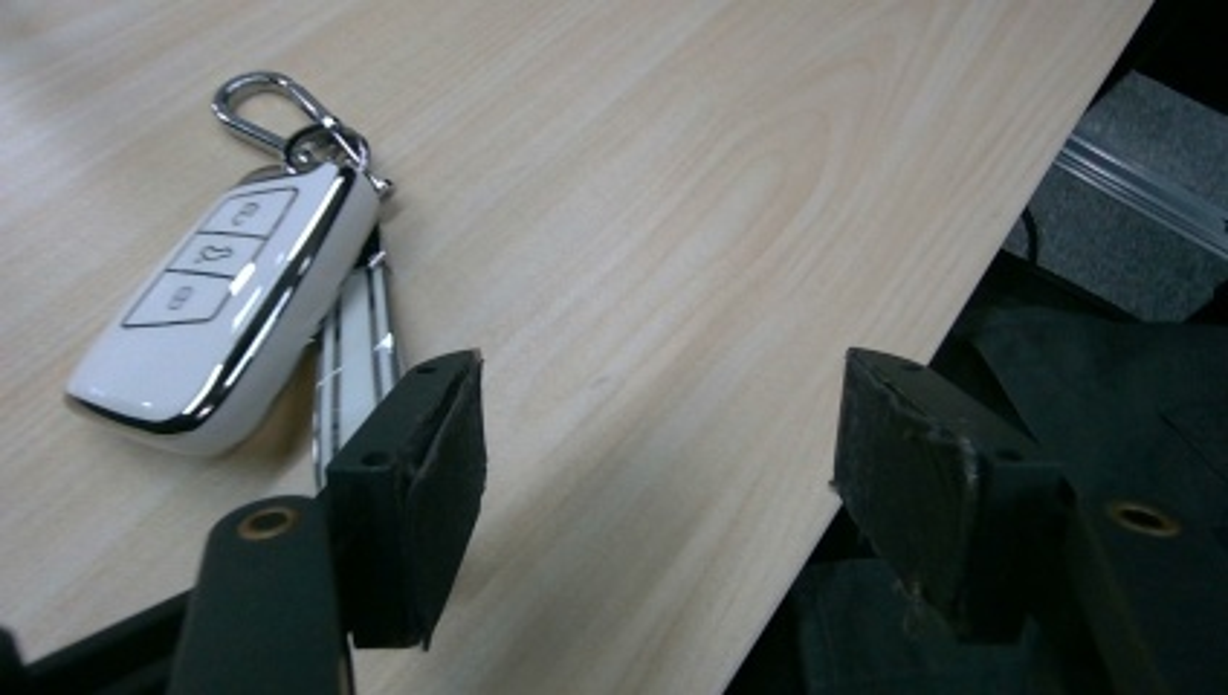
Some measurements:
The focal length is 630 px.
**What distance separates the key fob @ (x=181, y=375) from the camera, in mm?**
115 mm from the camera.

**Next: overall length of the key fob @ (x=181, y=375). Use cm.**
My estimate is 6.5 cm.

